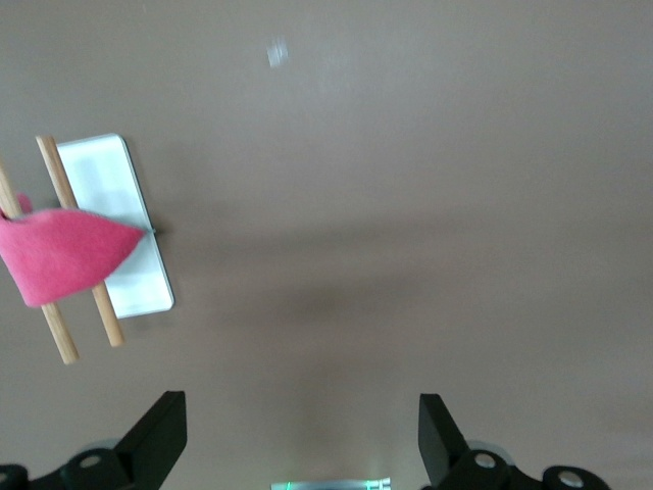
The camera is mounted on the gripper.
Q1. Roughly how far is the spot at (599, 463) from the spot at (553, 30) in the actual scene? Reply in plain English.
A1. Close to 25.2 inches.

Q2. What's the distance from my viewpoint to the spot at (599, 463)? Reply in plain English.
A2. 24.5 inches from the camera.

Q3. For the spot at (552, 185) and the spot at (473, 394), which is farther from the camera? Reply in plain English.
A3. The spot at (473, 394) is farther.

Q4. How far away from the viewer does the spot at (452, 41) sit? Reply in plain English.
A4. 18.4 inches from the camera.

